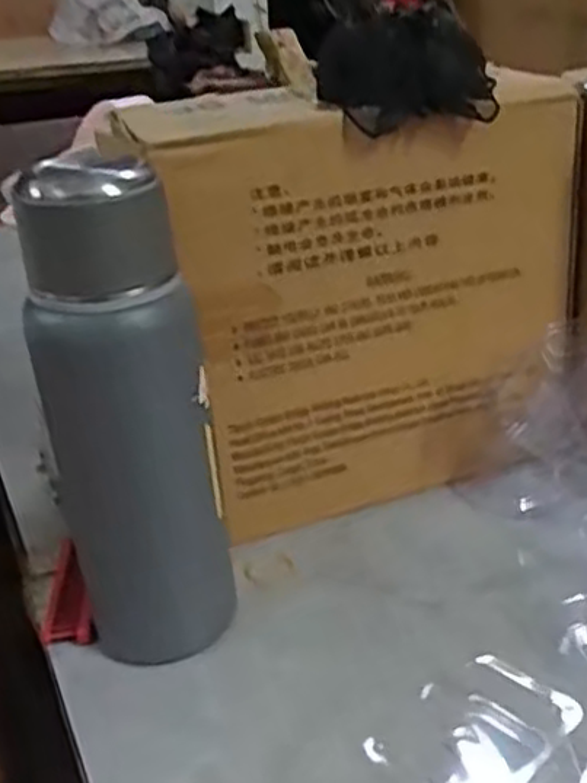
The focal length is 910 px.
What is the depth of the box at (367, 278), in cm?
63.7
